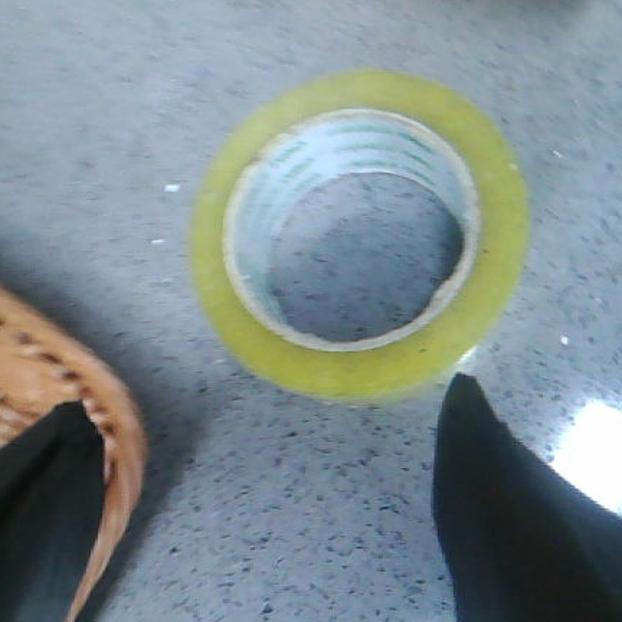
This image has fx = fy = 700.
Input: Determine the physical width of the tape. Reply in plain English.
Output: Approximately 107 millimetres.
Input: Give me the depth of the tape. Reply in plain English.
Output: Approximately 236 millimetres.
